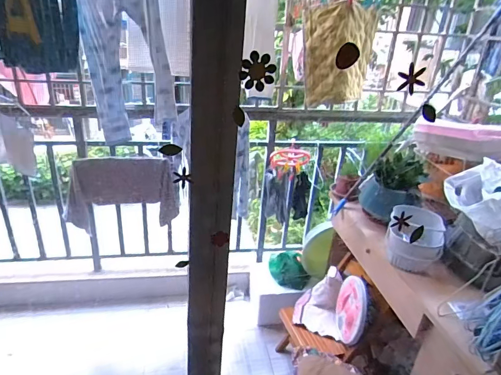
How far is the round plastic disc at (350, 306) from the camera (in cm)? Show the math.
Edges: (356, 275), (348, 345)
Actual size ≈ 31.4 cm
Apparent size = √((356 - 348)² + (345 - 275)²) = 70 px
Focal length ≈ 370 px
Depth = focal length · actual size / apparent size = 370 · 31.4 / 70 = 166.0 cm
